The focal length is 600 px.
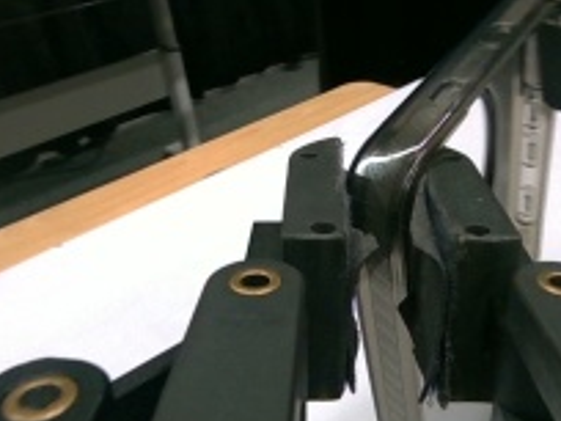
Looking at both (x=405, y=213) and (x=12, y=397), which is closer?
(x=12, y=397)

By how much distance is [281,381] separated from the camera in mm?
60

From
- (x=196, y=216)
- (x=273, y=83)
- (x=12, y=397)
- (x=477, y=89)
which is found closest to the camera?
(x=12, y=397)

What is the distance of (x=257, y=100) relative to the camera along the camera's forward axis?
7.744 feet

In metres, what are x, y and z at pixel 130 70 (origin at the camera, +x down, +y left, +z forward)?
(-0.416, 0.438, 1.819)

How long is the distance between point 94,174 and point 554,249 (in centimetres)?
186.4

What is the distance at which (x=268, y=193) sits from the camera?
0.455 metres

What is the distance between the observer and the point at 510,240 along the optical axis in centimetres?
7.8

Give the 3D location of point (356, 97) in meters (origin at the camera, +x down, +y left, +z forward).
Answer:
(-0.123, -0.084, 0.649)

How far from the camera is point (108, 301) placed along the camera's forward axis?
36.7cm

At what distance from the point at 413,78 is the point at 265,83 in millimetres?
1014

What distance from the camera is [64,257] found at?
41.5 centimetres

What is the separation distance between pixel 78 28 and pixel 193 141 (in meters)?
0.540

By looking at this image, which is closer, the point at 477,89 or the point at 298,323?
the point at 298,323

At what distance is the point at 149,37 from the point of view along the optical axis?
2166mm

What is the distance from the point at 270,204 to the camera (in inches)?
17.28

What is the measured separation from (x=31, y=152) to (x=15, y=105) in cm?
46.5

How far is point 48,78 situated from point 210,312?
211.7 centimetres

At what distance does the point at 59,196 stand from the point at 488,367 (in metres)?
1.980

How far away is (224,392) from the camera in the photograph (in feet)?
0.196

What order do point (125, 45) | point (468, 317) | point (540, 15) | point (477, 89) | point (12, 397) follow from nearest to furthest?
point (12, 397) → point (468, 317) → point (477, 89) → point (540, 15) → point (125, 45)

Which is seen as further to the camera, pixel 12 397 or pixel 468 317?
pixel 468 317

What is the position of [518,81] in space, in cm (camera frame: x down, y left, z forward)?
(-3.0, -5.5, 13.4)
